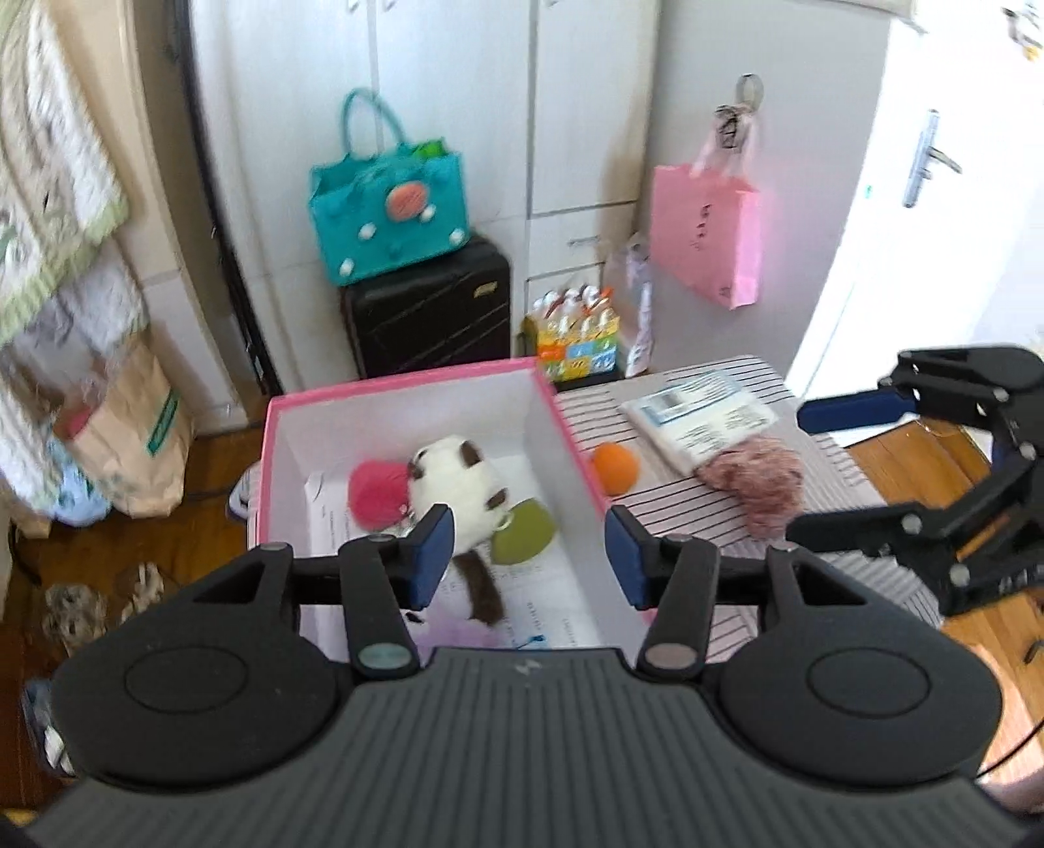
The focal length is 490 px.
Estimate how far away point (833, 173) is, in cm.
68.3
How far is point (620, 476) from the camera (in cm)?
39.7
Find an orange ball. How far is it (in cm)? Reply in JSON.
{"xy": [615, 467], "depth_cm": 39.7}
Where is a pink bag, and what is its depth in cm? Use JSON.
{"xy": [707, 232], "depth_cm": 97.0}
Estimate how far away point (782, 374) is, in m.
0.962
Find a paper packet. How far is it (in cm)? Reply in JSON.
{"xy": [697, 411], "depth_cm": 46.1}
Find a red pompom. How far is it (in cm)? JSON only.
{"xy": [378, 491], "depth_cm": 35.5}
